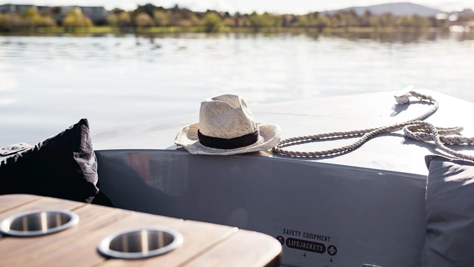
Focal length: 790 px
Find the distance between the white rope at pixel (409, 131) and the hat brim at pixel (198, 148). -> 2.2 ft
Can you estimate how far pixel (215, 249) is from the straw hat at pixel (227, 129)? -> 2.4 ft
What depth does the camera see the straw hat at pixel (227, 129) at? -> 7.5 ft
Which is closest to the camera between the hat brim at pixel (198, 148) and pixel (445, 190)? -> pixel (445, 190)
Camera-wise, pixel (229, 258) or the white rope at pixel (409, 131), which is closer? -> pixel (229, 258)
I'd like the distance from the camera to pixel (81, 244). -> 5.3 ft
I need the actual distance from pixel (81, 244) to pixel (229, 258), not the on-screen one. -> 1.0 ft
